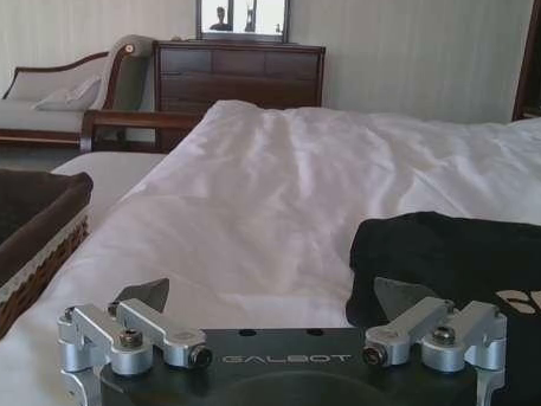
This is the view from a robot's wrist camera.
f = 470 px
The point at (481, 226) is it farther from camera than the point at (244, 320)? Reply YES or NO. YES
What's the depth to the point at (349, 52) in millimeters? A rough figure will do. 3442
Seen from the camera, which is farther off, the point at (115, 146) or the point at (278, 128)? point at (115, 146)
Would you say the point at (523, 182) sits under 600 mm away from the camera? Reply YES or NO. NO
What's the depth of the point at (266, 239) in this frame in millimeters? A rough figure will do. 531
